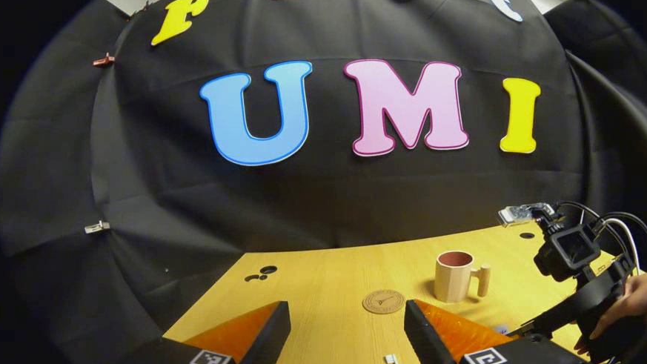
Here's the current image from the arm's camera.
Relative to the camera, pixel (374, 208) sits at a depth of 699 mm.
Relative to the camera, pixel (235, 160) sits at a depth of 636 mm.
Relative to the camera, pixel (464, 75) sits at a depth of 574 mm.
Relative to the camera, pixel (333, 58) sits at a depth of 576 mm.
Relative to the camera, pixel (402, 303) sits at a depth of 427 mm.
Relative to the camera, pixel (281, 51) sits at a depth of 567 mm.
